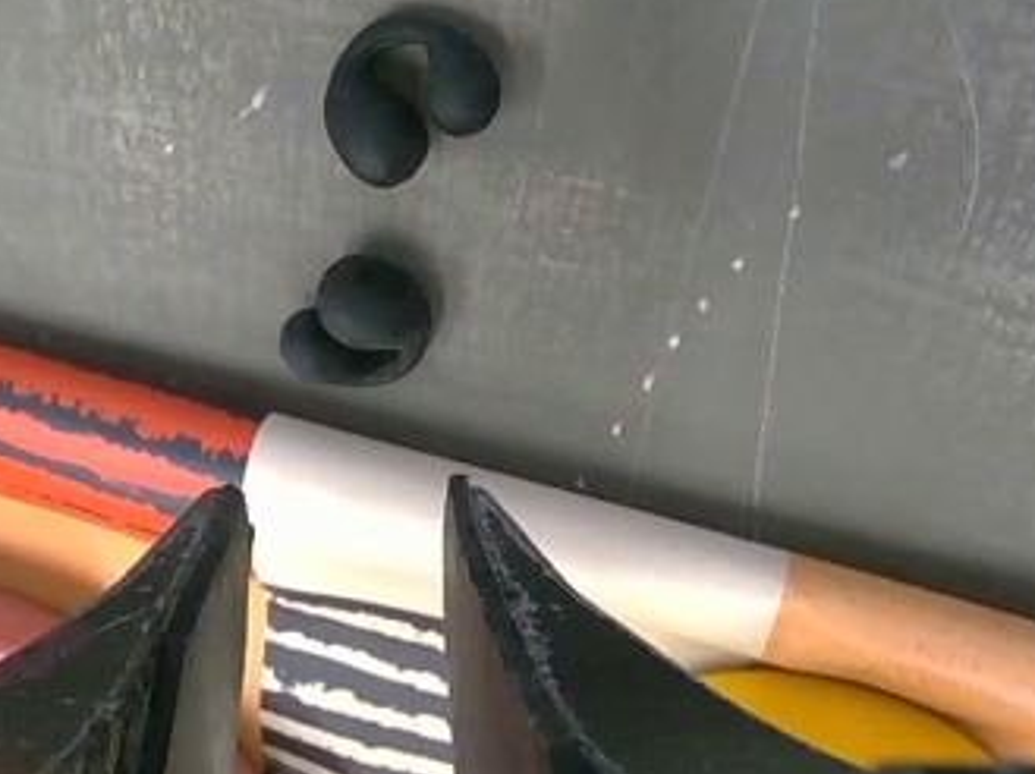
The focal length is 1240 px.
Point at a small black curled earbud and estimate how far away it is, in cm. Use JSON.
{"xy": [372, 124], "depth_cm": 18.3}
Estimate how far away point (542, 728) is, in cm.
7.9
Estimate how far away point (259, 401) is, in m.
0.231
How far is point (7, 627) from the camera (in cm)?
26.3
